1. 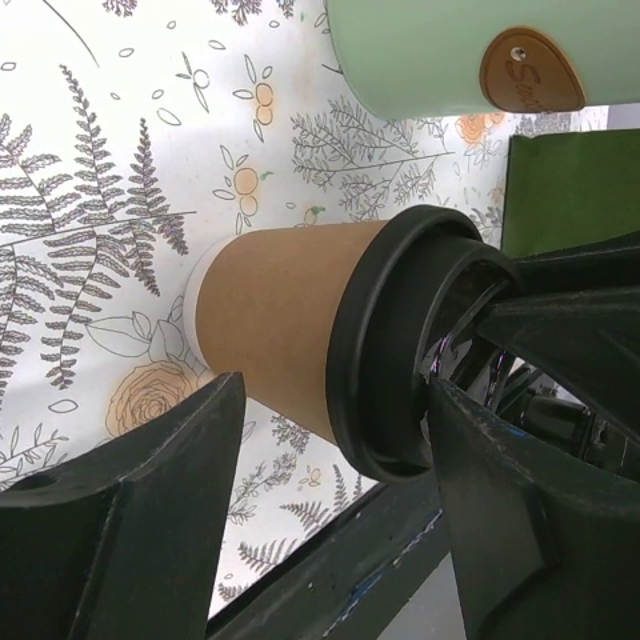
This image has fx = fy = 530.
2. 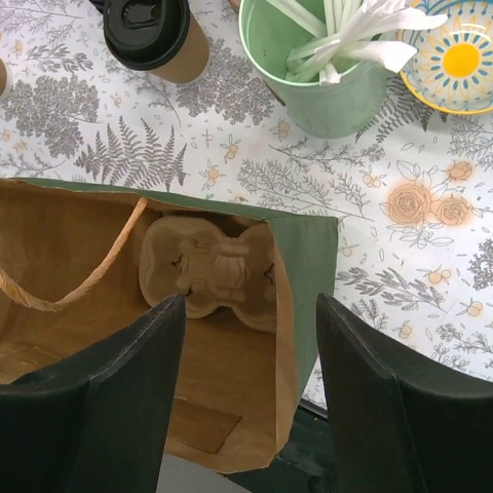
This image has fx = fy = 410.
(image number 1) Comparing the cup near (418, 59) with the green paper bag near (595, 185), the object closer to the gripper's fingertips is the cup.
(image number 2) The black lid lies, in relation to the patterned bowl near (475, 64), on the left side of it in the image.
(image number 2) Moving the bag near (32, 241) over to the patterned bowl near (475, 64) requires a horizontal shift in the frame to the right.
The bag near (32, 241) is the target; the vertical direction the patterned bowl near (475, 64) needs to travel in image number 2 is down.
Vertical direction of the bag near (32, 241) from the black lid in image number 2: down
